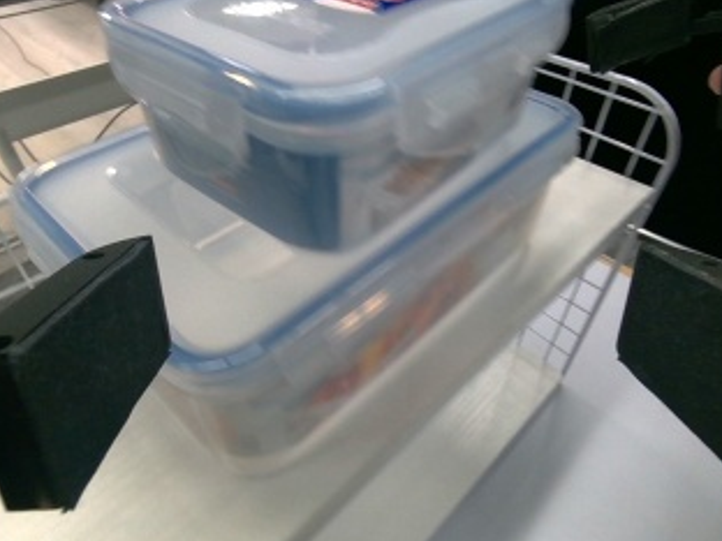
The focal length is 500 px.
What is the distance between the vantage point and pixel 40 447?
2.44 inches

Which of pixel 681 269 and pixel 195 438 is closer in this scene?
pixel 681 269

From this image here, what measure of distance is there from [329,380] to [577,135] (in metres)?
0.147

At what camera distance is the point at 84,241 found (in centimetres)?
15.0

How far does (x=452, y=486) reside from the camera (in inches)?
13.60

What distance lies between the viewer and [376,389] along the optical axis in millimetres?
185

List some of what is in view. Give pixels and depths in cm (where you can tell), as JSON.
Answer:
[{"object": "small container", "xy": [332, 100], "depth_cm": 11.3}, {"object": "wire basket", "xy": [609, 146]}, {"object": "large container", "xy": [332, 308], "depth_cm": 13.3}]

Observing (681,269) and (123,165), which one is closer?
(681,269)

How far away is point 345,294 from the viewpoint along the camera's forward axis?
136 mm

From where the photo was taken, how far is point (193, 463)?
0.163 meters

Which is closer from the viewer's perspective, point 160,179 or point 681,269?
point 681,269

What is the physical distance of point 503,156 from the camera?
0.185 metres

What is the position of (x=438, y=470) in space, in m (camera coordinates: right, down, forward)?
(0.055, 0.142, 0.354)

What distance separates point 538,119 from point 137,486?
0.200m

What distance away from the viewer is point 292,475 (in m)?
0.161

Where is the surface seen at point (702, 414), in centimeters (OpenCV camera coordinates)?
(5.3, 2.3, 7.8)

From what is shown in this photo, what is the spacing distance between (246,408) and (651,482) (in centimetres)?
35.7

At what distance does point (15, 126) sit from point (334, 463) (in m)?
1.630
